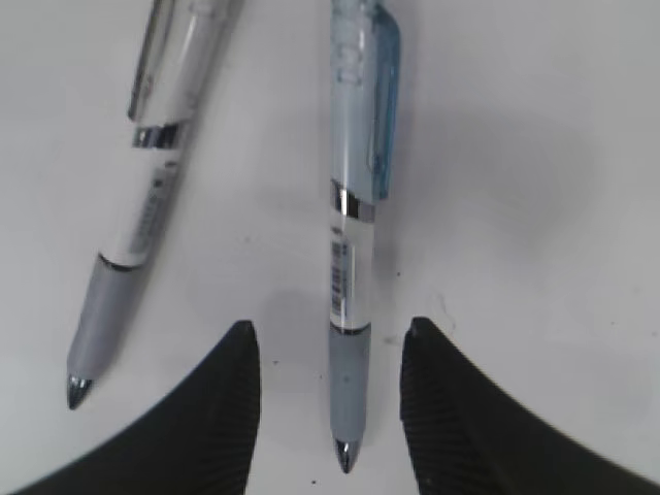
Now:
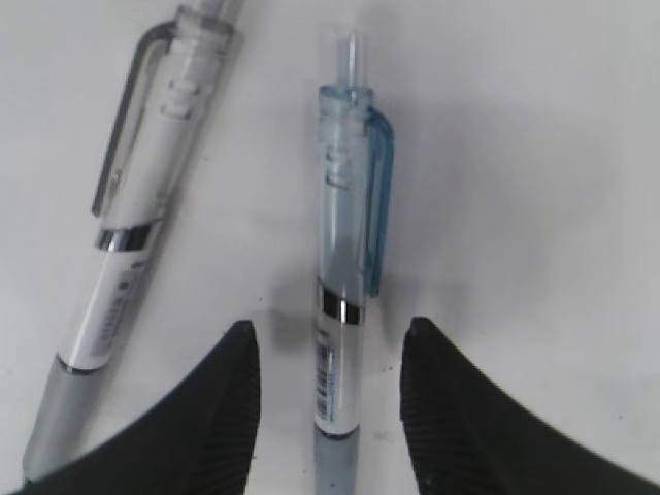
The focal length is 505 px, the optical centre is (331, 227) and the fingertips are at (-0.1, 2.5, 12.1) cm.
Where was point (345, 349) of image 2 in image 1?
[356, 245]
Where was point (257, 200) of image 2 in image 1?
[275, 104]
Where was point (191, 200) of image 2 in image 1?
[217, 106]
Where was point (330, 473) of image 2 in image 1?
[344, 367]
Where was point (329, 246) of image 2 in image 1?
[341, 144]
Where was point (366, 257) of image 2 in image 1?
[376, 157]
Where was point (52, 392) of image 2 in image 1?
[95, 288]
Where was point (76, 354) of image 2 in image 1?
[116, 250]
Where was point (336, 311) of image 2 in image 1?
[348, 208]
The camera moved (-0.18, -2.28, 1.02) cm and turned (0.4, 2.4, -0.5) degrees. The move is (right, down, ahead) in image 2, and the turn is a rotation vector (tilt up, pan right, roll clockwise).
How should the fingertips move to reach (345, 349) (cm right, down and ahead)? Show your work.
In image 1: (356, 245)
Lens distortion: small
With the camera's turn undone = (356, 245) rotated by (-0.4, -2.4, 0.5) degrees = (335, 249)
Parallax in y = 249 - 349 = -100 px
Pixels from centre = 249 - 227 = 22 px
Depth = (focal length * move down - pixels from centre * move ahead) / parallax = (505 * (-2.28) - 22 * 1.02) / (-100) = (-1151.4 - 22.44) / (-100) = -1173.84 / (-100) = 11.7 cm
Right of the camera = (x - centre x) * depth / focal length = (345 - 331) * 11.7 / 505 = 0.3 cm
Down from the camera = (y - centre y) * depth / focal length = (349 - 227) * 11.7 / 505 = 2.8 cm
Offset = (right, down, depth) - fingertips = (0.3, 2.8, 11.7) - (-0.1, 2.5, 12.1) = (0.4, 0.3, -0.4) cm
If I closed now, would that point be between the fingertips? yes
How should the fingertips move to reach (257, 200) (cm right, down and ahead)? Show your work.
In image 1: (275, 104)
Lens distortion: small
With the camera's turn undone = (275, 104) rotated by (-0.4, -2.4, 0.5) degrees = (255, 106)
Parallax in y = 106 - 200 = -94 px
Pixels from centre = 106 - 227 = -121 px
Depth = (focal length * move down - pixels from centre * move ahead) / parallax = (505 * (-2.28) - (-121) * 1.02) / (-94) = (-1151.4 - (-123.42)) / (-94) = -1027.98 / (-94) = 10.9 cm
Right of the camera = (x - centre x) * depth / focal length = (257 - 331) * 10.9 / 505 = -1.6 cm
Down from the camera = (y - centre y) * depth / focal length = (200 - 227) * 10.9 / 505 = -0.6 cm
Offset = (right, down, depth) - fingertips = (-1.6, -0.6, 10.9) - (-0.1, 2.5, 12.1) = (-1.5, -3.1, -1.2) cm
If I closed now, would that point be between the fingertips? no
